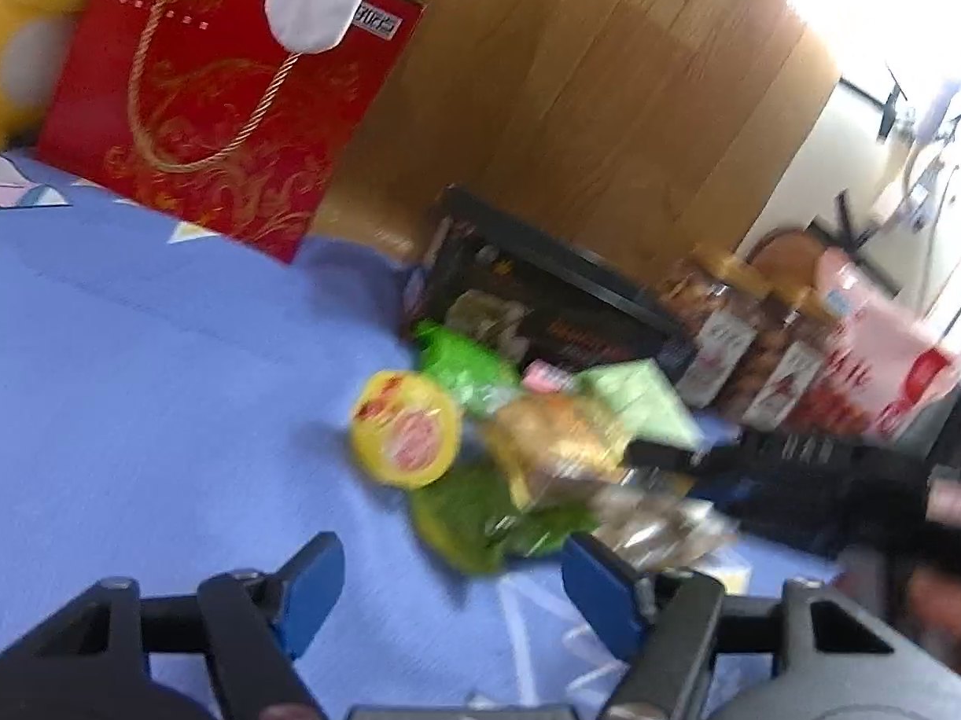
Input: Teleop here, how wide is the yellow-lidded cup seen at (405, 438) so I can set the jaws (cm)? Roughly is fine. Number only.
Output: 5
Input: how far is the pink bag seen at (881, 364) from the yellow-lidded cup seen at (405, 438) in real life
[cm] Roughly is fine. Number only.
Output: 60
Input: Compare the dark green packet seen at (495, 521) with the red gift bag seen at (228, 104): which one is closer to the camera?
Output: dark green packet
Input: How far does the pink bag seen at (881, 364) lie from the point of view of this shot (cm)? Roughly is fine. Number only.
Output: 55
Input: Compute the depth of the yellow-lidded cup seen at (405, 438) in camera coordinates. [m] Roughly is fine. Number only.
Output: 0.24
